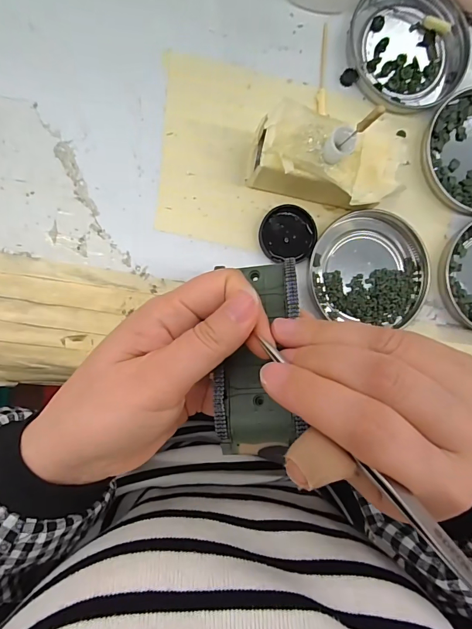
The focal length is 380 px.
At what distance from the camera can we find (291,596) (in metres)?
0.167

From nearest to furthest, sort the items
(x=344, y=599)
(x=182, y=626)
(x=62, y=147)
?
1. (x=182, y=626)
2. (x=344, y=599)
3. (x=62, y=147)

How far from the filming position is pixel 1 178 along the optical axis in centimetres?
22.1

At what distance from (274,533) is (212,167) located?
219 mm

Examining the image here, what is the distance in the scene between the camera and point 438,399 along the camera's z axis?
5.22 inches

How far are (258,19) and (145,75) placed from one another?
0.080 meters

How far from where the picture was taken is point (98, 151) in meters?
0.232

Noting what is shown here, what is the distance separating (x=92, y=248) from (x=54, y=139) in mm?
66

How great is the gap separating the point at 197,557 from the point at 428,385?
13.2 cm

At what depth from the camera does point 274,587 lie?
0.558 feet

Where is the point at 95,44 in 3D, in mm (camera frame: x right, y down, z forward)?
(-84, -159, 235)

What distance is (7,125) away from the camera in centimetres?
22.3

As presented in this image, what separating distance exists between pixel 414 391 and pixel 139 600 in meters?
0.142

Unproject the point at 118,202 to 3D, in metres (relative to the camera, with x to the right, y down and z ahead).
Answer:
(-0.071, -0.066, 0.233)

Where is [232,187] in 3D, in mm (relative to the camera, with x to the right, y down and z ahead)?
(-3, -78, 246)

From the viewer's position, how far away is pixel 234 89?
0.248 m

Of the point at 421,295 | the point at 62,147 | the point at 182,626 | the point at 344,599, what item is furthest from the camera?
the point at 421,295

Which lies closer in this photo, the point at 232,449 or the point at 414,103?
the point at 232,449

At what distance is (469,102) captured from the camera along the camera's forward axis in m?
0.274

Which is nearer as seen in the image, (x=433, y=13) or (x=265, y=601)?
(x=265, y=601)

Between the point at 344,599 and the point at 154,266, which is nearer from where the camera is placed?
the point at 344,599

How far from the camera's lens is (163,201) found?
23.7cm
